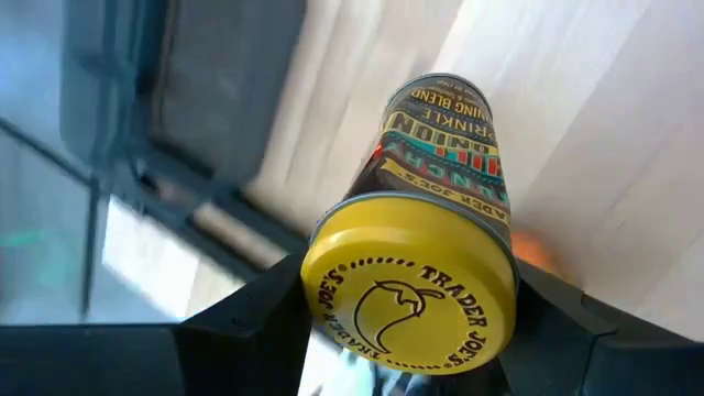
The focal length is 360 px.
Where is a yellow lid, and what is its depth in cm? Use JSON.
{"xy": [407, 271], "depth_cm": 6.8}
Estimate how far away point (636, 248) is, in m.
0.221
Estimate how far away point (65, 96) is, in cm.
30.5
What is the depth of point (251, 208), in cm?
32.1
